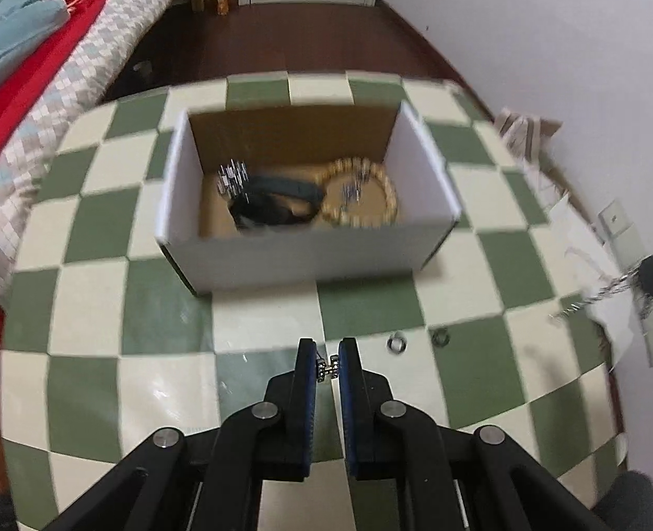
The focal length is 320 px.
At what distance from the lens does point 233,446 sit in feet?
0.212

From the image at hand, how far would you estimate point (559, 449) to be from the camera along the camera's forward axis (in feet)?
0.609

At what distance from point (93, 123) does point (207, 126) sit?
227 mm

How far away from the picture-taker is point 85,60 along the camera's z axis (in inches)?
14.92

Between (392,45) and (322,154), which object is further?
(392,45)

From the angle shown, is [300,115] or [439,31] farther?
[439,31]

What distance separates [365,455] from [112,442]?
20.0 cm

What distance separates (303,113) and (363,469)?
0.794ft

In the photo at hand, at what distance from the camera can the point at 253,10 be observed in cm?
151.6

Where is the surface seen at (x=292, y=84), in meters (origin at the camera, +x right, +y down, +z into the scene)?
(-0.042, -0.224, 0.351)

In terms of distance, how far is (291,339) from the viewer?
21.5cm

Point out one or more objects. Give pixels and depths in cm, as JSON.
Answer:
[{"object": "small silver charm", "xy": [328, 369], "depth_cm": 12.7}, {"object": "checkered table", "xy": [114, 379], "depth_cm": 18.3}]

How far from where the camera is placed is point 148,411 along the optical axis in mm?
178

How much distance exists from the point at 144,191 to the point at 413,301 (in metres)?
0.255

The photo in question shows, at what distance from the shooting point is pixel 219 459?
0.060 meters

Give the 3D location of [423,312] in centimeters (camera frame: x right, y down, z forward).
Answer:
(7.3, 3.6, 23.4)

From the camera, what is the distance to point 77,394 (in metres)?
0.171

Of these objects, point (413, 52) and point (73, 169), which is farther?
point (413, 52)
